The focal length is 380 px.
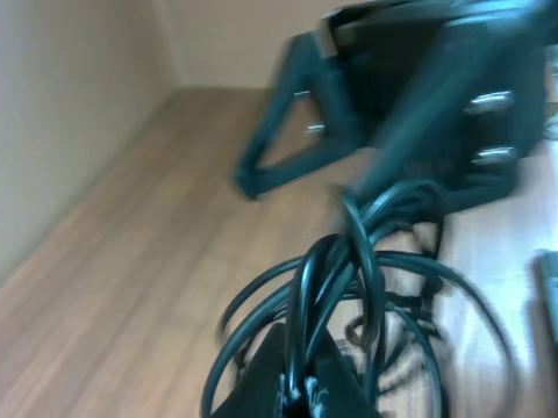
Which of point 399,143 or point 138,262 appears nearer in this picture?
point 399,143

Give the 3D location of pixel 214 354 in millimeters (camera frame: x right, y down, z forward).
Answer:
(-75, 172, 449)

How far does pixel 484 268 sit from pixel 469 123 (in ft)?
1.369

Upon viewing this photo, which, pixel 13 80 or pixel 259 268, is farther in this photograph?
pixel 13 80

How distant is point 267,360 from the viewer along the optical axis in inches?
2.83

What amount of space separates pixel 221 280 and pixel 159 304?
0.086 m

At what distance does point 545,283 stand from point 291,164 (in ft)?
1.385

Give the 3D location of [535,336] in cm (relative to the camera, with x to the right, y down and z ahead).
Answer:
(29.1, 14.5, 40.6)

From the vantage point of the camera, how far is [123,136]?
0.787m

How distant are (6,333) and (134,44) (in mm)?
569

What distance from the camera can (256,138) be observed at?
161mm

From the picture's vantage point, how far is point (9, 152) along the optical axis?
580mm

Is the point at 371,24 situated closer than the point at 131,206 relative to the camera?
Yes

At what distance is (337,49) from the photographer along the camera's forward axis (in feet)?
0.564

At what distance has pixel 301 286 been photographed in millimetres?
88

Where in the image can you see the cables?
[303,289]

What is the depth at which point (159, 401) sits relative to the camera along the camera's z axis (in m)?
0.421

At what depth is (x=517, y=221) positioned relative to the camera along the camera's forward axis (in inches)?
20.43
